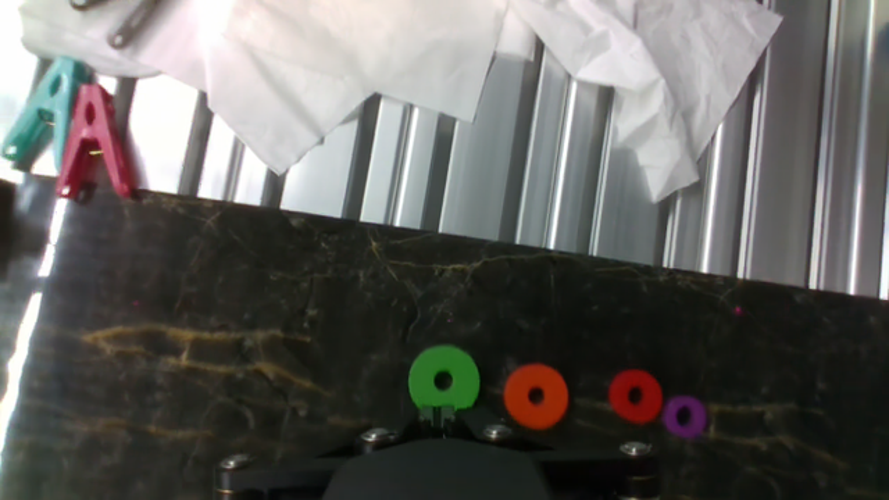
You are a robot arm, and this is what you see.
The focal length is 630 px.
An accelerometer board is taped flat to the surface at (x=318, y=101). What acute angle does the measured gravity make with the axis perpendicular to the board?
4 deg
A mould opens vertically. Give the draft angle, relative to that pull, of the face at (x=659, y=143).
25 deg
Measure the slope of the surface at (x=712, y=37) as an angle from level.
2 deg
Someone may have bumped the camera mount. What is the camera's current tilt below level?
82 deg
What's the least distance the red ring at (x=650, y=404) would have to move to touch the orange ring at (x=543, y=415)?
21 mm
